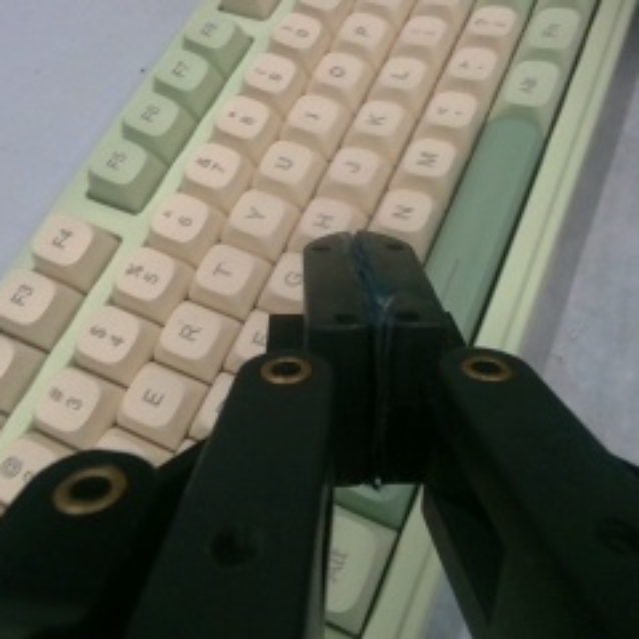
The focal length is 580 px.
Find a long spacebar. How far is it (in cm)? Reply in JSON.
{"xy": [464, 259], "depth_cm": 14.7}
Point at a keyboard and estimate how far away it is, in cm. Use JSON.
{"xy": [328, 115], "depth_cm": 17.2}
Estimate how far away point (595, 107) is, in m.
0.17
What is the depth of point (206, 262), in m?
0.15
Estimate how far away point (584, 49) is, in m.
0.18
